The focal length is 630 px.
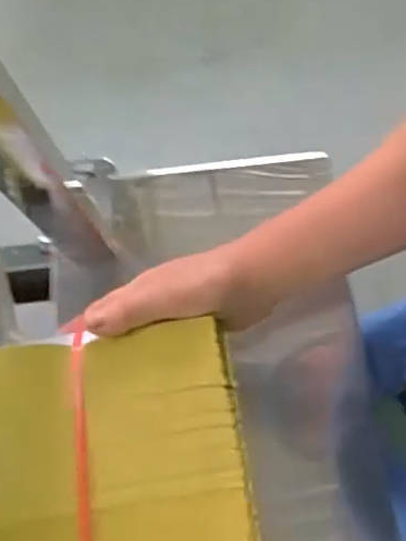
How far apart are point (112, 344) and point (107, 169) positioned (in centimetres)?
24.5

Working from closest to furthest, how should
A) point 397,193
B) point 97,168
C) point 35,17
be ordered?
point 397,193 < point 97,168 < point 35,17

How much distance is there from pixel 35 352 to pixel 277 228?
0.179 metres

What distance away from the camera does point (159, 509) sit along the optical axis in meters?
0.407

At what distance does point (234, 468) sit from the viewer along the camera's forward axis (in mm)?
407

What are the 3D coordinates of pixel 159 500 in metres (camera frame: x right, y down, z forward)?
(-0.026, 0.129, 0.407)

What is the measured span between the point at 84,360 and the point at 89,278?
0.495 feet

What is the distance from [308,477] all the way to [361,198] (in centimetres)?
72.6

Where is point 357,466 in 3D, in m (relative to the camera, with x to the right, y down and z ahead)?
(0.151, 0.184, 0.676)

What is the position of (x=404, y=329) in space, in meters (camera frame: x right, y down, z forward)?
(0.218, 0.058, 0.717)

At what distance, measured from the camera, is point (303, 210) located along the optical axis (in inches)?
16.89

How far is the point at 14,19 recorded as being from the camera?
1.220 meters

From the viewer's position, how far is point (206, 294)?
41.8cm

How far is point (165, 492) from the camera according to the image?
408 millimetres

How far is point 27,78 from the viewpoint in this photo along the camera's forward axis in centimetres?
127.8

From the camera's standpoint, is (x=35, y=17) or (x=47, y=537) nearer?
(x=47, y=537)

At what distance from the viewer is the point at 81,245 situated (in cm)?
55.7

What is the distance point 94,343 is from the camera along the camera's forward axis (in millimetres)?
423

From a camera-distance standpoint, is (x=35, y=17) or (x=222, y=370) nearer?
(x=222, y=370)

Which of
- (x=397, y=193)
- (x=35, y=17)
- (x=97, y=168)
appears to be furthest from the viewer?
(x=35, y=17)

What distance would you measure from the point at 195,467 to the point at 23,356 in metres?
0.130

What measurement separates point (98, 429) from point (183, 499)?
0.064m

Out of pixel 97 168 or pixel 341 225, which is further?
pixel 97 168
